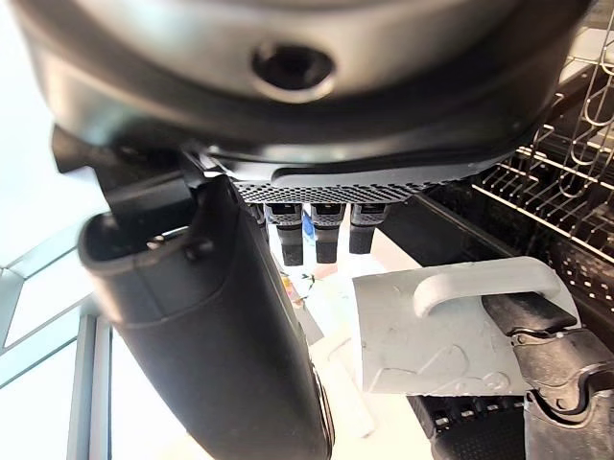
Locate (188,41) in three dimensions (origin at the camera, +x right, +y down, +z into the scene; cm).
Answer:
(-1.6, -2.7, 4.0)

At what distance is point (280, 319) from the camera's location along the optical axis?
7.0 centimetres

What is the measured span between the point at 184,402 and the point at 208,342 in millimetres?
16

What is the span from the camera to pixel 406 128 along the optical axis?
5.2 cm

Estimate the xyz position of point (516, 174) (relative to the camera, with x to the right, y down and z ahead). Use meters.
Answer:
(0.360, -0.115, 0.498)

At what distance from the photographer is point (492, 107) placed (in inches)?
1.99

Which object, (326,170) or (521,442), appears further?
(521,442)

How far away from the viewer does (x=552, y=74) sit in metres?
0.05

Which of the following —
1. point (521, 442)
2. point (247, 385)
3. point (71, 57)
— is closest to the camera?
point (71, 57)

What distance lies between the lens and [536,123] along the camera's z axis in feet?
0.18

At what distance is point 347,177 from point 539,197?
55.1 centimetres

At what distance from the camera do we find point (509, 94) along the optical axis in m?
0.05

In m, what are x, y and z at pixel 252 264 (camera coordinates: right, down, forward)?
(-0.012, 0.005, 0.063)

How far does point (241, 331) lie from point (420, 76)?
0.06 m

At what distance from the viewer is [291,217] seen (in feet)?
0.48

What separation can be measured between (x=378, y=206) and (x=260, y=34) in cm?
11.1

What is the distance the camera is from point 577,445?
11.7 centimetres

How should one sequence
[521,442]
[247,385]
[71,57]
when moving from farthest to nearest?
[521,442], [247,385], [71,57]

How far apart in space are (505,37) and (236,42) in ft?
0.13

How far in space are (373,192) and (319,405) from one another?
6.5 cm

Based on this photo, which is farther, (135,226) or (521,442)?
(521,442)

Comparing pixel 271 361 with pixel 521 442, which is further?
pixel 521 442

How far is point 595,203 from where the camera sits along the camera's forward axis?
0.43 m
